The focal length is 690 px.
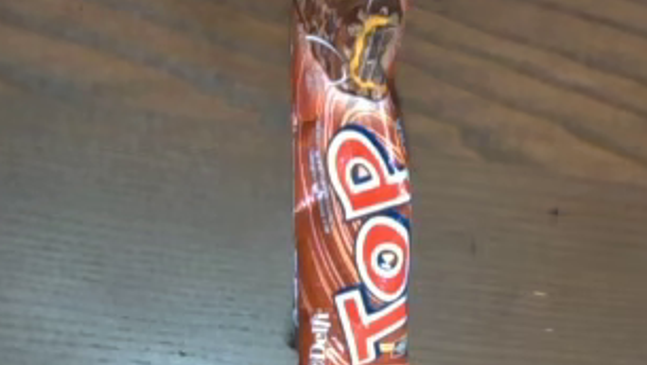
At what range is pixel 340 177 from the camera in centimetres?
24.9

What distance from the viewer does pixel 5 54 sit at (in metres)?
0.248

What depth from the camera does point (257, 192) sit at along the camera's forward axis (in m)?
0.266

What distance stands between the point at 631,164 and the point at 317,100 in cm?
14.0

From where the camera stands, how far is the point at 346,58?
24.0 cm

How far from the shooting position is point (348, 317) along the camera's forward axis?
0.837 ft

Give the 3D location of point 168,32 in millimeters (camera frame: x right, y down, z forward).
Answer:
(-54, -52, 254)

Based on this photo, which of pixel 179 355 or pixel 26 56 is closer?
pixel 26 56

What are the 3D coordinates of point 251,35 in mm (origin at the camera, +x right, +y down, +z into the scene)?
(-26, -52, 258)

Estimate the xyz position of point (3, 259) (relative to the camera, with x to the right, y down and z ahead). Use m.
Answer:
(-0.117, 0.029, 0.257)

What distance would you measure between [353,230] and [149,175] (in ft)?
0.256

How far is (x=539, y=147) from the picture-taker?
0.918ft

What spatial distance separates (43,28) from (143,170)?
58mm

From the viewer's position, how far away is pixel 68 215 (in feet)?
0.847

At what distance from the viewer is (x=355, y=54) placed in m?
0.239

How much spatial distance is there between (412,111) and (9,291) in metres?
0.166

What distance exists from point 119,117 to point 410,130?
0.355 feet

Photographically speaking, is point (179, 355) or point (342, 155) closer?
point (342, 155)

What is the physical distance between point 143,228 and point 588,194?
18.1cm

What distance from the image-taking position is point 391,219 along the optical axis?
252 mm
